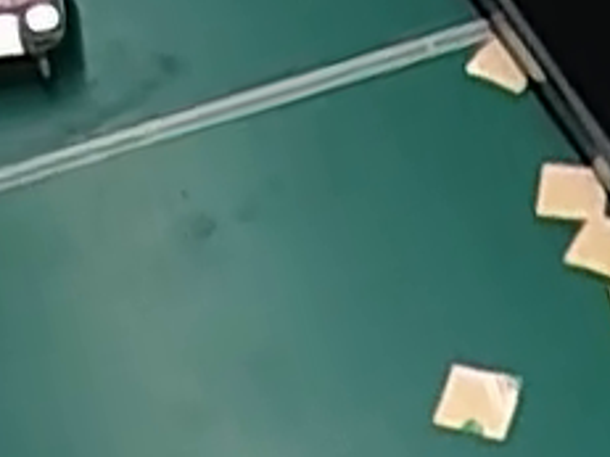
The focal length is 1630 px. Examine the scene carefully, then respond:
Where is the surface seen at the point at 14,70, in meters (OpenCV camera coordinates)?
(-0.071, -0.039, 0.406)

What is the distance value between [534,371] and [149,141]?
0.365 ft

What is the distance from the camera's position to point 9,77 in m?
0.406

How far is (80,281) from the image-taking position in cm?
36.6

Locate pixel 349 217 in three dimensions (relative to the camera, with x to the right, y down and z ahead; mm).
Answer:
(10, -2, 367)

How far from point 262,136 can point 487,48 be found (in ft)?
0.196

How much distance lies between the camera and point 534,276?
1.179ft

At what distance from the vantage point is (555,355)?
0.343 meters

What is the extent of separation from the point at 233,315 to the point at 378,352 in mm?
32

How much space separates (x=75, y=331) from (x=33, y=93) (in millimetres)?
74

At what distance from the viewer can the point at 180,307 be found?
0.352m

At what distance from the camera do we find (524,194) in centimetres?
37.6

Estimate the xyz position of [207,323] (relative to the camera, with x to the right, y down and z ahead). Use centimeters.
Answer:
(-2.1, 2.0, 34.9)

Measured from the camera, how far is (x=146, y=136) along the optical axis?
0.395 meters

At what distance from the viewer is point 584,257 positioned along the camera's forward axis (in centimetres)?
35.7

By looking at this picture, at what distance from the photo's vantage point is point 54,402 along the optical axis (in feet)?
1.127

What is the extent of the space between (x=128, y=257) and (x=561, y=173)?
10.0 centimetres
